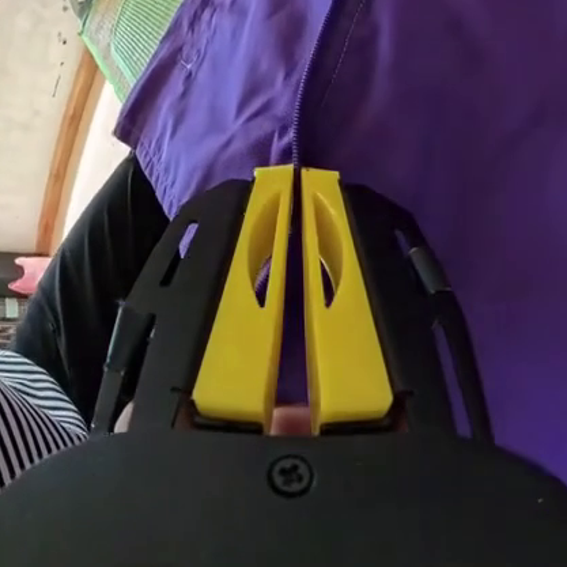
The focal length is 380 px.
1. Tell me by how much pixel column 4, row 280 is farther from the camera than pixel column 26, row 74.
about 0.54 metres
2. distance from camera to pixel column 10, row 282?
about 2.84 metres
3. how far apart pixel column 128, row 226 and pixel column 10, row 282
about 3.28 metres
4. Give an estimate of the distance between pixel column 186, row 136 and pixel column 34, row 165.
about 3.38 metres
